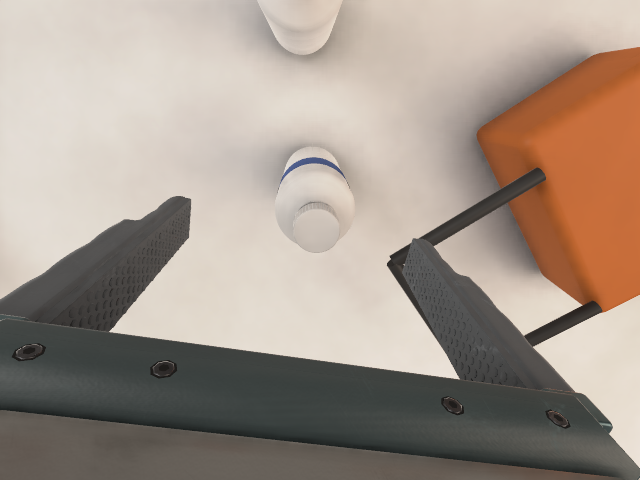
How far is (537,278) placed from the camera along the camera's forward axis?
1.374ft

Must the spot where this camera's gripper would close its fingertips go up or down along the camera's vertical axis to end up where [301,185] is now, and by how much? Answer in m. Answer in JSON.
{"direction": "up", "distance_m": 0.034}

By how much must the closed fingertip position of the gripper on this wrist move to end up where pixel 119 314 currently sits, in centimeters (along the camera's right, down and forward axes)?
(-6.1, 2.8, -8.1)

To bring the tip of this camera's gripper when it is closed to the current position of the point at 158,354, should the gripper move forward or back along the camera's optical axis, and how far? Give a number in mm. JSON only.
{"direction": "back", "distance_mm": 138}

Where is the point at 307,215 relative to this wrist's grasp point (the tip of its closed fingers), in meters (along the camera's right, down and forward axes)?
(0.003, -0.012, -0.007)

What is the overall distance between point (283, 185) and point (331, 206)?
3.7 cm

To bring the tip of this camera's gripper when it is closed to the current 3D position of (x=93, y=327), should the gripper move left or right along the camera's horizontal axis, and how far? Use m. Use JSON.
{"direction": "left", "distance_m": 0.060}

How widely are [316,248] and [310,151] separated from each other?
13.6 centimetres

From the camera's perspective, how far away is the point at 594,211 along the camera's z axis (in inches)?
11.53

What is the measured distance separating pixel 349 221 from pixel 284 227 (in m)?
0.044

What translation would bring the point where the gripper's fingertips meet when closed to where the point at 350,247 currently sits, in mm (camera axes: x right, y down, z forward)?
(45, 10, 187)

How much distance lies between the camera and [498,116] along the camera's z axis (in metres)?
0.338

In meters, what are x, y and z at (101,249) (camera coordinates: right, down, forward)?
(-0.077, 0.003, 0.125)

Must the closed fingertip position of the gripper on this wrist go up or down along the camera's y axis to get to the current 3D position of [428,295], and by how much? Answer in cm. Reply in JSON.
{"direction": "down", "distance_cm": 2.9}

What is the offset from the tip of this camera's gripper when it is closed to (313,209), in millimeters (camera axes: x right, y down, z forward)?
(7, -16, -8)

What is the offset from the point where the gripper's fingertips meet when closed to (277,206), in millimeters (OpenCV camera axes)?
(-18, -21, 29)

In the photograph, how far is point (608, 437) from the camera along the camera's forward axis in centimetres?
7.4

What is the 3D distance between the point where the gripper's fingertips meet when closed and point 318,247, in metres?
0.011

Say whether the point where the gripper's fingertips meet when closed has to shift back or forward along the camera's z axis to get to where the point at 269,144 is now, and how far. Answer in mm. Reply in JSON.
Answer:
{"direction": "forward", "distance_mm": 142}

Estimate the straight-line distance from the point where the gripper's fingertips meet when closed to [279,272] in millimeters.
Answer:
202
